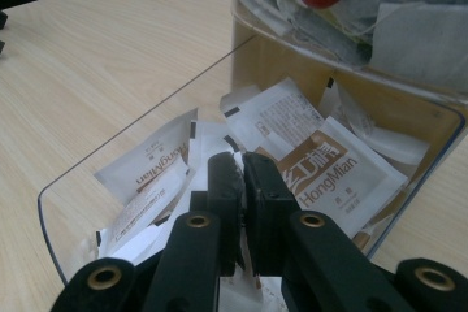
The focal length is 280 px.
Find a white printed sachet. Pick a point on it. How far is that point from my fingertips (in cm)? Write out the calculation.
Where the fingertips would meet: pixel (233, 172), depth: about 11.2 cm
White printed sachet: pixel (342, 181), depth: about 13.5 cm
Forward = object depth - fingertip depth = 13.5 - 11.2 = 2.3 cm
Right of the fingertips: about 5.4 cm
Down from the fingertips: about 0.6 cm
Total distance = sqrt(forward^2 + right^2 + down^2) = sqrt(2.3^2 + 5.4^2 + 0.6^2) = 5.9 cm
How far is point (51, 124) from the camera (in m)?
0.256
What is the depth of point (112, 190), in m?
0.156
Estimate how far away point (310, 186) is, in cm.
13.2
